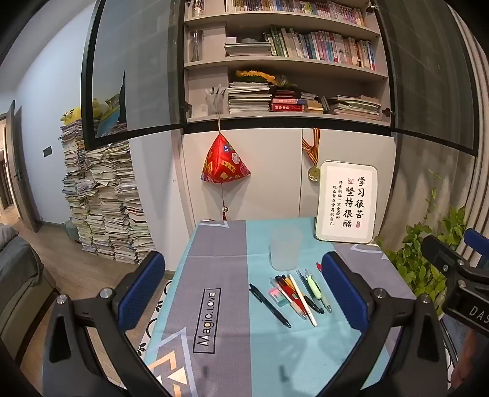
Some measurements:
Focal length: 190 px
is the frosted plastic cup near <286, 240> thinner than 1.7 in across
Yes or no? No.
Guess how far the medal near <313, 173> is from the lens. 31.0 in.
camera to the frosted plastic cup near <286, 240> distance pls 15.5 in.
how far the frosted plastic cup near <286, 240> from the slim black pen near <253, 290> 5.2 in.
